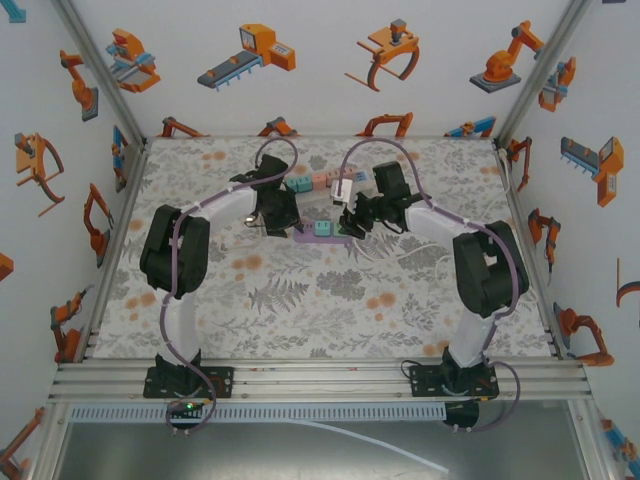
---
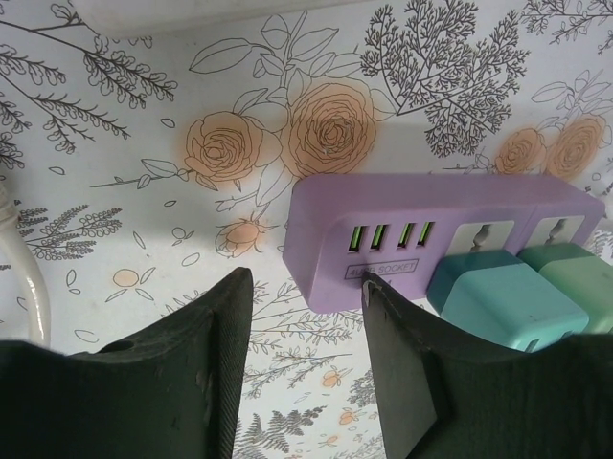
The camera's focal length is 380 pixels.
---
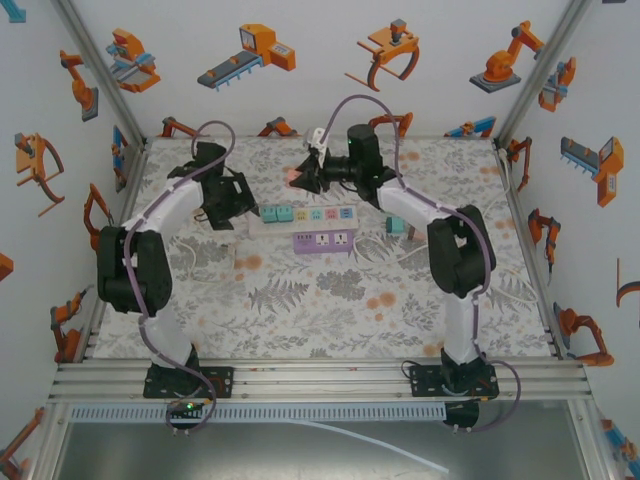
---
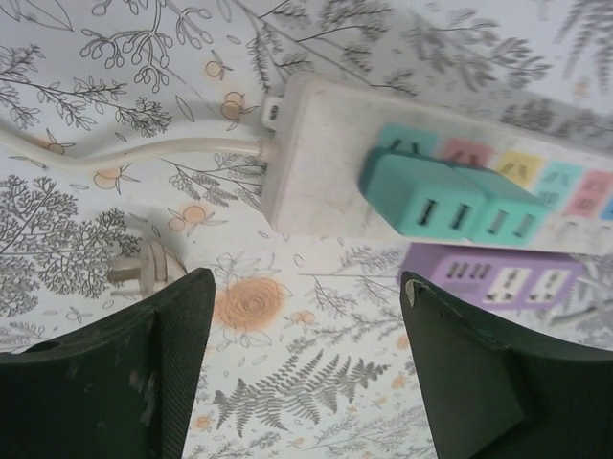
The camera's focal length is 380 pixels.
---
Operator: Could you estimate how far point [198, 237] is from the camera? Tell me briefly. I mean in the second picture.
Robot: The range from the camera to point [198, 237] is 15.0 cm.
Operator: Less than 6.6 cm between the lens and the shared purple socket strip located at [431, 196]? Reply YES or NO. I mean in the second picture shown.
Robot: NO
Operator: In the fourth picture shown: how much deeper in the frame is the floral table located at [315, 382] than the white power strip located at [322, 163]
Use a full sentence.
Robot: Depth-wise, the floral table located at [315, 382] exceeds the white power strip located at [322, 163] by 13.9 cm.
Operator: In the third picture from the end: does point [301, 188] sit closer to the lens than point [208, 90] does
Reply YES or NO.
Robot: NO
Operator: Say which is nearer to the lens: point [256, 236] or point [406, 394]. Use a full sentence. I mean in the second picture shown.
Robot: Between point [256, 236] and point [406, 394], the one that comes first in depth is point [406, 394].
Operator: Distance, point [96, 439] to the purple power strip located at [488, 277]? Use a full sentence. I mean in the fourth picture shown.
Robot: The segment joining point [96, 439] and the purple power strip located at [488, 277] has a length of 26.7 cm.
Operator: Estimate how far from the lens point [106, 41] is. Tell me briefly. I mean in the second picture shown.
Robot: Looking through the camera, point [106, 41] is about 10.5 cm away.
